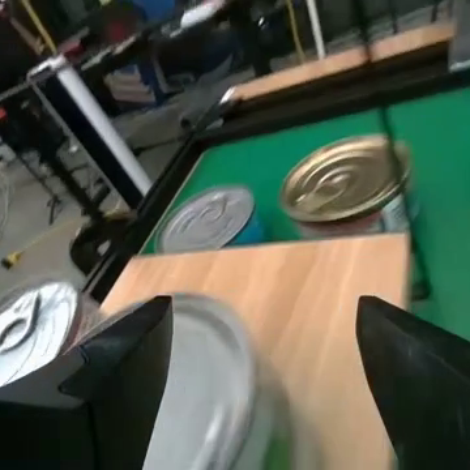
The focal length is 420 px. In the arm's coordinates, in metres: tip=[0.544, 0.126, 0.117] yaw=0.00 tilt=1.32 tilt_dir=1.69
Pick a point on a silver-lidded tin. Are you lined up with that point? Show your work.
Silver-lidded tin: at (206, 372)
Where the gripper would land if it went straight down: (355, 450)
Offset right in the image ≈ -0.027 m
Offset up in the image ≈ 0.000 m
Image right, in the arm's axes = (cos(yaw), sin(yaw)) = (cos(0.00), sin(0.00)) = (1.000, 0.000)
Image up, in the arm's axes = (-sin(yaw), cos(yaw)) = (0.000, 1.000)
Move = offset right × image right + offset up × image up = -0.027 × (1.000, 0.000) + 0.000 × (0.000, 1.000) = (-0.027, 0.000) m
Goal = tip + move = (0.544, 0.126) + (-0.027, 0.000) = (0.517, 0.126) m
Length of the move = √((-0.027)² + 0.000²) = 0.027 m
Lined up (within 0.02 m)? 0.027 ≥ 0.02, so no
